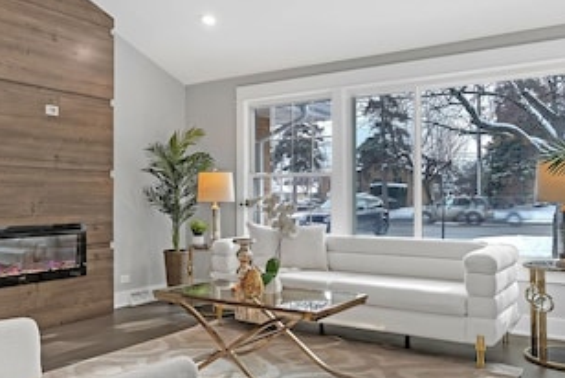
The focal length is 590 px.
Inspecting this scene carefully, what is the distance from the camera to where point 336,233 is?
5.77m

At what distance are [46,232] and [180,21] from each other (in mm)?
2304

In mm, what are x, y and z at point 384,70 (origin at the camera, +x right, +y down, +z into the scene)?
(911, -1082, 5521)

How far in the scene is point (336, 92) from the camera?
19.1ft

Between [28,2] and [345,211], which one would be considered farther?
[345,211]

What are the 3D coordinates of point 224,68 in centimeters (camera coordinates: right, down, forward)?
(-63, -128, 627)

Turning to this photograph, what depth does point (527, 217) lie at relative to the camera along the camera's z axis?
498 centimetres

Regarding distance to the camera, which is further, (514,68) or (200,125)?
(200,125)

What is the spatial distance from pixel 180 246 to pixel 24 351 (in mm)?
4535

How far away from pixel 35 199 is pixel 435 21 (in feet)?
11.9

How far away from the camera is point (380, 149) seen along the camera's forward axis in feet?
18.8

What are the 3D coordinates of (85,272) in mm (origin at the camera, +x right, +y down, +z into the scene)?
(-1823, 769, 5245)

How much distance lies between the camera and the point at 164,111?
645cm

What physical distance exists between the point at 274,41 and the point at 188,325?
275 cm

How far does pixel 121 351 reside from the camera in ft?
13.4

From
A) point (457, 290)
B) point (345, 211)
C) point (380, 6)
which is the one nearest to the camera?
point (457, 290)

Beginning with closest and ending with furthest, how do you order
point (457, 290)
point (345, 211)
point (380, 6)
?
point (457, 290)
point (380, 6)
point (345, 211)

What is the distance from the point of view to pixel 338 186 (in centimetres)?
580

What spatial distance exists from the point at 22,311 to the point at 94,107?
196cm

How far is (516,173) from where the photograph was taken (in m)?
5.04

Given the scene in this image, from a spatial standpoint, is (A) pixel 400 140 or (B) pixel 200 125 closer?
(A) pixel 400 140

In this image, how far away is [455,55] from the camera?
5172 mm

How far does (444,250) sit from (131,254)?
10.1 ft
